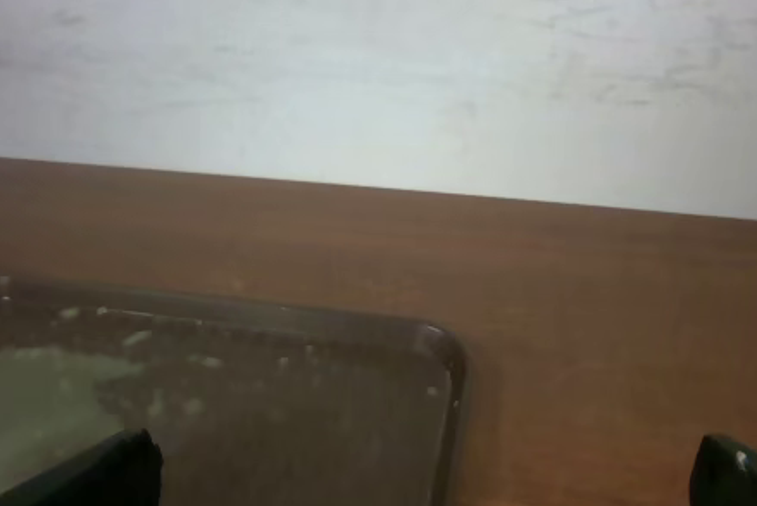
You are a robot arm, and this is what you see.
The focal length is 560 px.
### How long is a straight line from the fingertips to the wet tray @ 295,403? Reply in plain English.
My estimate: 26.5 cm.

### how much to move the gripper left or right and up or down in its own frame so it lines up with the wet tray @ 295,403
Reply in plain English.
Move 7.9 cm left and 15.4 cm down.

